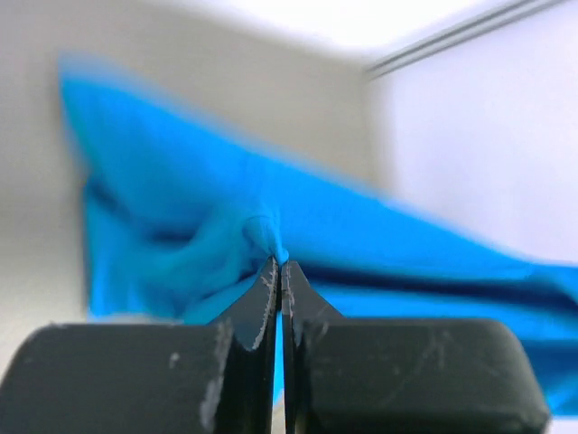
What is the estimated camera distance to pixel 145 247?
34.9cm

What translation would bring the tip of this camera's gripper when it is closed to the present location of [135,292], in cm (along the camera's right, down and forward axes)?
(-15.2, 5.6, 20.7)

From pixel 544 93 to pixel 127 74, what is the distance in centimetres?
62.9

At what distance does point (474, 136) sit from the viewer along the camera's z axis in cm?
66.0

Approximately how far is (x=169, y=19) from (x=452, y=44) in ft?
1.683

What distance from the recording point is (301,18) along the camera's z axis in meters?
0.561

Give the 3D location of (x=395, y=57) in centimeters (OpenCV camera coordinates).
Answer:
(22.1, -33.8, 73.8)

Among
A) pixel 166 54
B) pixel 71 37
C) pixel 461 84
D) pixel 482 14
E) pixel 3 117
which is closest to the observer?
pixel 3 117

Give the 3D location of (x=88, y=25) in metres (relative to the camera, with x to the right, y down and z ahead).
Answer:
(-0.218, -0.209, 0.379)

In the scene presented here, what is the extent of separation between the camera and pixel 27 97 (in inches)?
13.31

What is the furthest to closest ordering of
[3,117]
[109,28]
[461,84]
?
[461,84] > [109,28] > [3,117]

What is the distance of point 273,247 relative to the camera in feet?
0.496

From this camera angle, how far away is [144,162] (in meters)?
0.325

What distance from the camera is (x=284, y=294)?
0.329 ft

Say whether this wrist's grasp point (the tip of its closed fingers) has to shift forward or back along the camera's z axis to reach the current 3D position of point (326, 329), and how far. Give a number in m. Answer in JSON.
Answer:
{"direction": "back", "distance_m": 0.115}

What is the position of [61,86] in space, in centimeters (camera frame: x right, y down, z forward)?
(-23.3, -13.5, 35.7)

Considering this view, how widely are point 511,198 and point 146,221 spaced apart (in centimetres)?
60.6

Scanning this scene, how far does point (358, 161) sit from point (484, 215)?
25.6 centimetres

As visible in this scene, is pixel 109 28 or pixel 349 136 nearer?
pixel 109 28

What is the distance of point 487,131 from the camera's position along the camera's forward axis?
64.3 cm

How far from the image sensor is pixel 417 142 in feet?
2.423

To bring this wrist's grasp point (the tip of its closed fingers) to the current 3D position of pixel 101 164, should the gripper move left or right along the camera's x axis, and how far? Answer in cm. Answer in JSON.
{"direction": "left", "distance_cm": 18.3}

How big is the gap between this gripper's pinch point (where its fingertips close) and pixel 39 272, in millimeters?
301

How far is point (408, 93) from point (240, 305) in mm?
759

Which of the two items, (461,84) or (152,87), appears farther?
(461,84)

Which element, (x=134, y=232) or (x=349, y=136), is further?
(x=349, y=136)

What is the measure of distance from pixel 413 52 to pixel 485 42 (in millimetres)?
133
